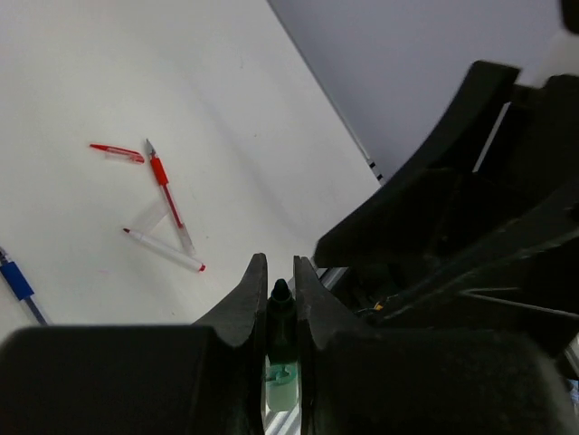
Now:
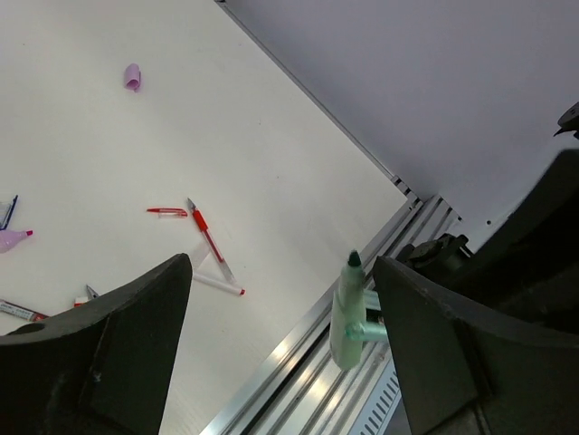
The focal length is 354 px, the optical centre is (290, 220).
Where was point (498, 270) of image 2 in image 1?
moved
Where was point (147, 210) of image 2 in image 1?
[91, 146]
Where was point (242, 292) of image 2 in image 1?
[202, 268]
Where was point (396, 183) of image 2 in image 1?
[371, 166]
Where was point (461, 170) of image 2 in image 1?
hidden
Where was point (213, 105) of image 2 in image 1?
[190, 30]
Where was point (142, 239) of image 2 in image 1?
[79, 183]
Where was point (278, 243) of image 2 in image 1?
[247, 214]
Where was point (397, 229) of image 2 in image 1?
hidden
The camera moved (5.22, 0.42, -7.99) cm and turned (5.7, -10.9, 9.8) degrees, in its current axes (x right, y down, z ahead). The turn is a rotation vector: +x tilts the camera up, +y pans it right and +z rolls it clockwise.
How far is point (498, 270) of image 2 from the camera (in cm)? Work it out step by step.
In image 1: it moved, so can't triangulate
Estimated depth ≈ 18.8 cm
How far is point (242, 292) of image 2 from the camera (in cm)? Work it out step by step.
In image 1: (202, 268)
Lens distortion: small
With the camera's turn undone = (202, 268) rotated by (-5.7, 10.9, -9.8) degrees = (282, 311)
Disparity in x = 282 - 242 = 40 px
Pixels from centre = 282 - 290 = -8 px
Depth = (focal length * move right - pixels from centre * move ahead) / disparity = (354 * 5.22 - (-8) * (-7.99)) / 40 = (1847.88 - 63.92) / 40 = 1783.96 / 40 = 44.6 cm
